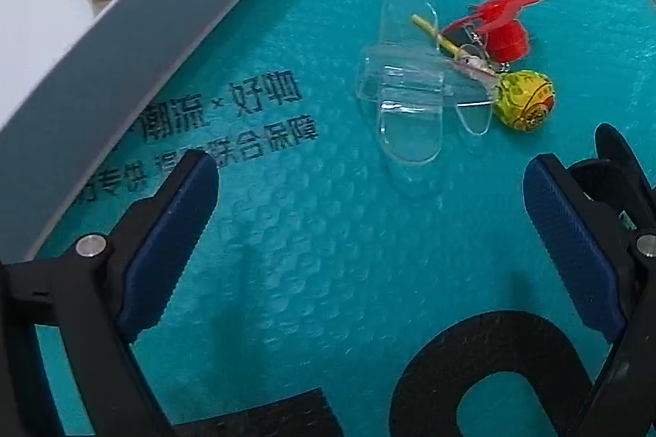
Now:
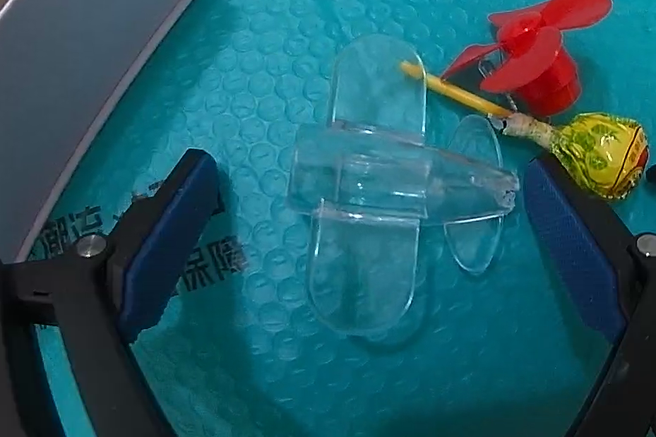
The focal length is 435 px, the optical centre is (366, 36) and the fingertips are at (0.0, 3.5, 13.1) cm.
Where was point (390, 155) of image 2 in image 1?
[417, 68]
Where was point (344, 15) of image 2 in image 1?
out of view
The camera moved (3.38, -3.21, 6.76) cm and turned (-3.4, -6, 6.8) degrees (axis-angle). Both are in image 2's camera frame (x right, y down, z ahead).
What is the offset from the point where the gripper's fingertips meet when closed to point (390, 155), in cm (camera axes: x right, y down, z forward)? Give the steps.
Match in image 1: (417, 68)
Lens distortion: small
With the camera's turn undone = (417, 68) rotated by (3.4, 6, -6.8) degrees = (466, 33)
Disparity in y = 33 - 155 = -122 px
Pixels from centre = 33 - 36 = -3 px
Depth = (focal length * move down - pixels from centre * move ahead) / disparity = (435 * (-3.21) - (-3) * 6.76) / (-122) = (-1396.35 - (-20.28)) / (-122) = -1376.07 / (-122) = 11.3 cm
Right of the camera = (x - centre x) * depth / focal length = (390 - 366) * 11.3 / 435 = 0.6 cm
Down from the camera = (y - centre y) * depth / focal length = (155 - 36) * 11.3 / 435 = 3.1 cm
Offset = (right, down, depth) - fingertips = (0.6, 3.1, 11.3) - (0.0, 3.5, 13.1) = (0.6, -0.4, -1.8) cm
Would the fingertips close on that exact spot? yes
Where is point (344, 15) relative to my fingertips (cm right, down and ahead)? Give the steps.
Match in image 1: out of view, so can't triangulate
Estimated depth: about 14.4 cm
Right of the camera = (x - centre x) * depth / focal length = (344 - 366) * 14.4 / 435 = -0.7 cm
Down from the camera = (y - centre y) * depth / focal length = (15 - 36) * 14.4 / 435 = -0.7 cm
Offset = (right, down, depth) - fingertips = (-0.7, -0.7, 14.4) - (0.0, 3.5, 13.1) = (-0.7, -4.2, 1.3) cm
Would the fingertips close on that exact spot? no
